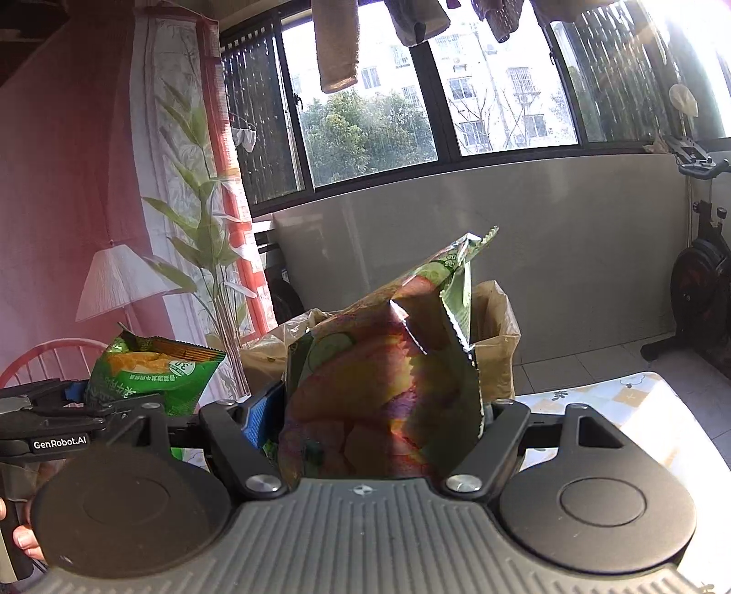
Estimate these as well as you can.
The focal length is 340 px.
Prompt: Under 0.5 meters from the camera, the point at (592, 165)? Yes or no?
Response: no

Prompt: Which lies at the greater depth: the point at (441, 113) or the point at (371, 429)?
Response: point at (441, 113)

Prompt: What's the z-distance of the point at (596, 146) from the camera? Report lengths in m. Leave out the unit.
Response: 1.29

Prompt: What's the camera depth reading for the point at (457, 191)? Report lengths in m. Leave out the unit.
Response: 1.44

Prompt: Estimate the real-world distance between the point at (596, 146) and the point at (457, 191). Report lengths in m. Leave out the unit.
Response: 0.82

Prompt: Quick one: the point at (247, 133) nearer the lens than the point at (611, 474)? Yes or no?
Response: no

